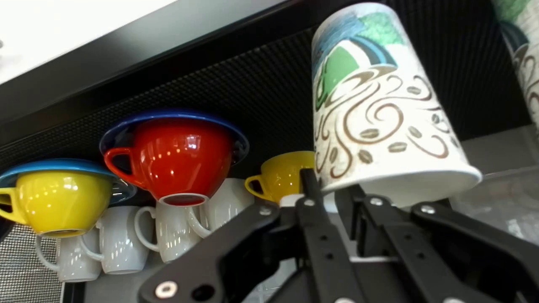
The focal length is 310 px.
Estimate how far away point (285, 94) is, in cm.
26.6
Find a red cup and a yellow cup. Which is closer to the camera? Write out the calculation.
Red cup: at (178, 154), depth ≈ 25.9 cm
Yellow cup: at (59, 198), depth ≈ 30.8 cm
Compare the depths: 25.9 < 30.8
Answer: red cup
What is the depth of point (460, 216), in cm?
11.7
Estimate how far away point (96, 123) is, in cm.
26.7
